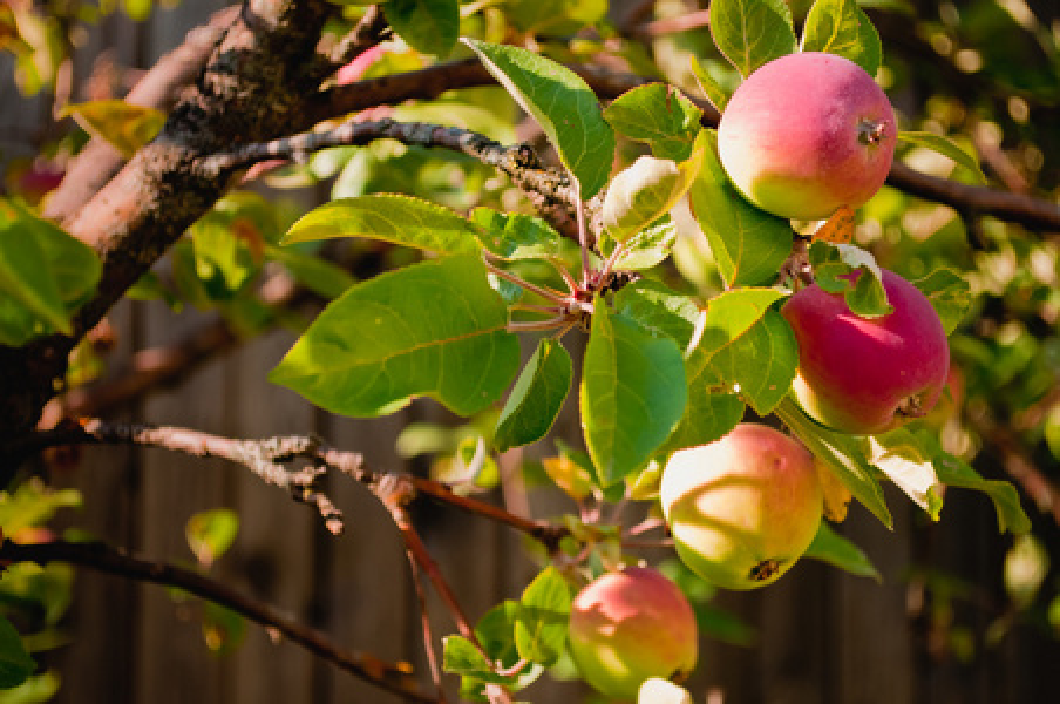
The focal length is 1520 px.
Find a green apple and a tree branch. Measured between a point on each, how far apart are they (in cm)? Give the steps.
Green apple: pixel (742, 505), depth ≈ 56.4 cm
Tree branch: pixel (287, 477), depth ≈ 56.9 cm
Difference in the image plane ≈ 17.0 cm
Depth difference = 56.9 - 56.4 = 0.5 cm
Straight-line distance = √(difference in the image plane² + depth difference²) = √(17.0² + 0.5²) = 17.0 cm
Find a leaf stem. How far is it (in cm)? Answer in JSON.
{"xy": [526, 282], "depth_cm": 50.0}
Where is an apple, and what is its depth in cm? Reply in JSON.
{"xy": [807, 137], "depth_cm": 48.1}
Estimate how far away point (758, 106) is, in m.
0.482
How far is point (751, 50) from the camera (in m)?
0.519
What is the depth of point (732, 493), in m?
0.568
